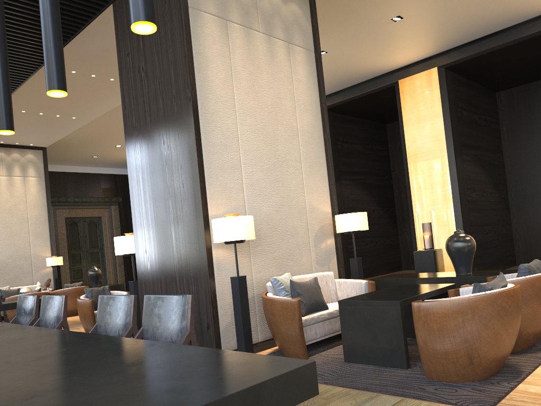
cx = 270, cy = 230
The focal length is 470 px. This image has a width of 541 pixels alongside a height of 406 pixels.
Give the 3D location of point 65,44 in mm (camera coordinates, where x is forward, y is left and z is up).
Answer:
(6101, 2670, 2432)

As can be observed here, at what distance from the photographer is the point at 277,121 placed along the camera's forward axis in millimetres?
5211

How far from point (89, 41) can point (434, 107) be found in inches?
249

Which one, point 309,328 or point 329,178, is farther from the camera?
point 329,178

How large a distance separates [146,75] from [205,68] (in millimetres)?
726

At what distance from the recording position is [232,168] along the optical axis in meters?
4.65

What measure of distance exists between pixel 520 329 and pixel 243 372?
3.13 m

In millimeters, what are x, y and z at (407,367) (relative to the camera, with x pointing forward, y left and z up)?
(3526, -1030, -1028)

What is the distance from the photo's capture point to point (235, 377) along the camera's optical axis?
1.21 metres

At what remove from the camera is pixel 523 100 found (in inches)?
422

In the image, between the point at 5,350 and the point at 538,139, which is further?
the point at 538,139

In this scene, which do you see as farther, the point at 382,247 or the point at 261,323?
the point at 382,247

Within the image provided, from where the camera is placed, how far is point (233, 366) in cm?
133

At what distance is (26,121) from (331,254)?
767 cm

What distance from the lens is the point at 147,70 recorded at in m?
4.84

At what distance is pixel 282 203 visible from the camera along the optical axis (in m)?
5.14

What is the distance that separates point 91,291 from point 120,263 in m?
9.84

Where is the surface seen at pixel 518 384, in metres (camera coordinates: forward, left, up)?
(2.95, -1.56, -0.97)

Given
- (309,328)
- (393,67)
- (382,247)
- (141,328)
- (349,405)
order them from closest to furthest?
(141,328) < (349,405) < (309,328) < (393,67) < (382,247)

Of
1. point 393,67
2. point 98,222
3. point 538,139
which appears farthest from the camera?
point 98,222

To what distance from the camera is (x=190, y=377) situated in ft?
4.12

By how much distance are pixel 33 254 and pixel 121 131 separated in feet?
12.4

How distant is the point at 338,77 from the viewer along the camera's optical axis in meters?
9.78
